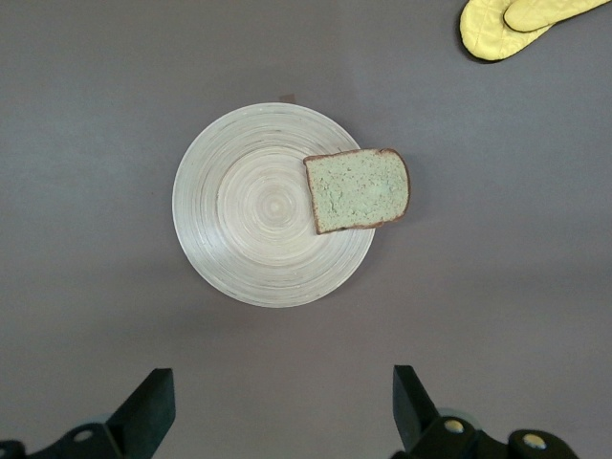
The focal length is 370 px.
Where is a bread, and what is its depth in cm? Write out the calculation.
Location: (360, 190)
Edge pixels: (311, 197), (409, 181)
Size in the image = √((409 − 311)² + (197 − 181)²) = 99 px
Physical size ≈ 14.1 cm
Depth = focal length × physical size / size in the image = 370 × 14.1 / 99 = 52.7 cm
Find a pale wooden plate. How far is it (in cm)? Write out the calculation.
Location: (253, 207)
Edge pixels: (249, 105), (290, 306)
Size in the image = √((290 − 249)² + (306 − 105)²) = 205 px
Physical size ≈ 30.2 cm
Depth = focal length × physical size / size in the image = 370 × 30.2 / 205 = 54.5 cm
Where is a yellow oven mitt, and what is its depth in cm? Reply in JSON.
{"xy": [511, 22], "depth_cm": 51.0}
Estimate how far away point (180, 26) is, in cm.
54.3
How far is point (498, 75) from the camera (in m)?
0.543
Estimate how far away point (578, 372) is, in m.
0.608
